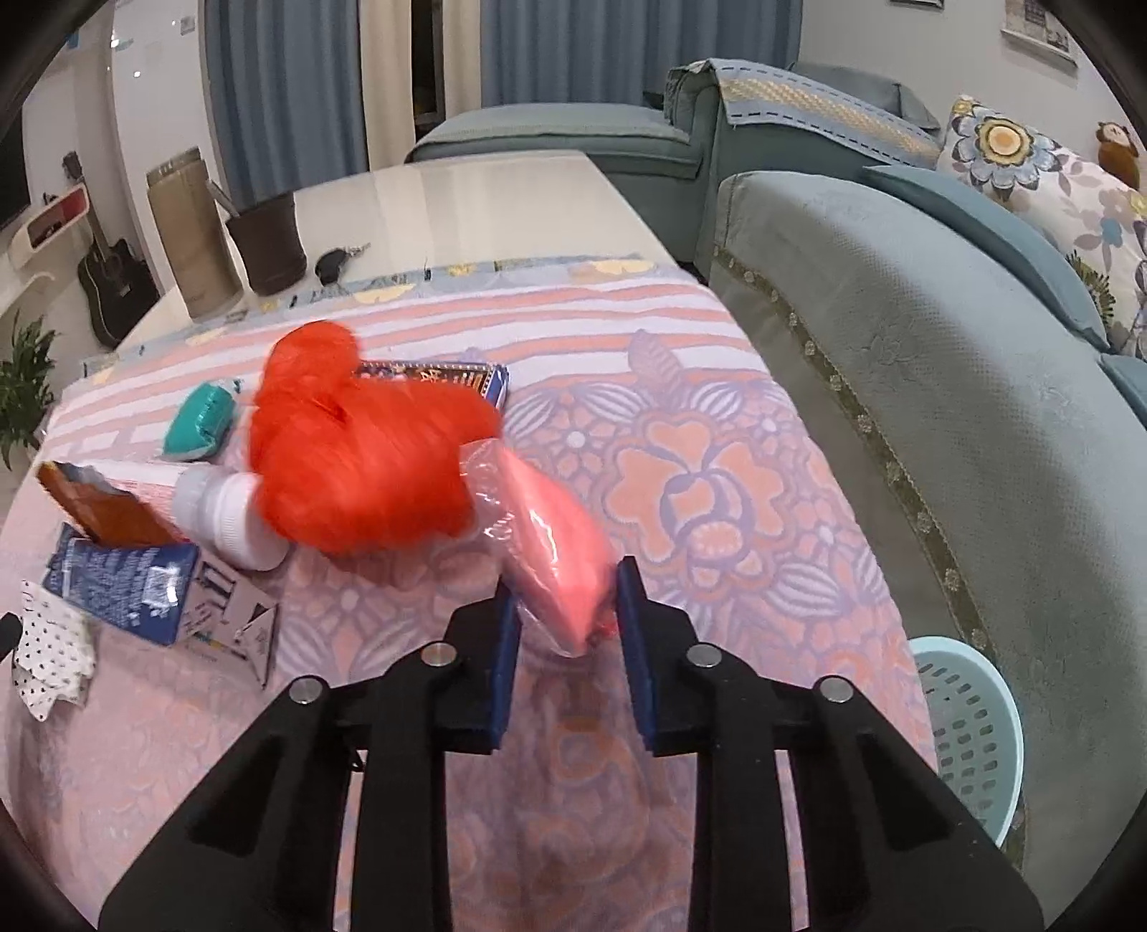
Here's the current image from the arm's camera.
**Question:** Suppose a hand passes sideways just in front of the lens, blocking the pink plastic packet near (559, 561) earlier than the dark cup near (264, 234). From which side, right or left, did it enter?
**Answer:** right

**Question:** Which of the pink plastic packet near (559, 561) or the dark cup near (264, 234) survives longer if the picture is cropped upward from its bottom?
**Answer:** the dark cup

**Question:** Were the two exactly the same model, which would appear bigger in this gripper's view, the pink plastic packet near (559, 561) or the dark cup near (264, 234)?
**Answer:** the pink plastic packet

**Question:** Is the sign of range_to(the pink plastic packet near (559, 561)) minus range_to(the dark cup near (264, 234)) negative or positive?
**Answer:** negative

**Question:** Scanning the image right to left, which of the dark cup near (264, 234) or the pink plastic packet near (559, 561) would the arm reach last?
**Answer:** the dark cup

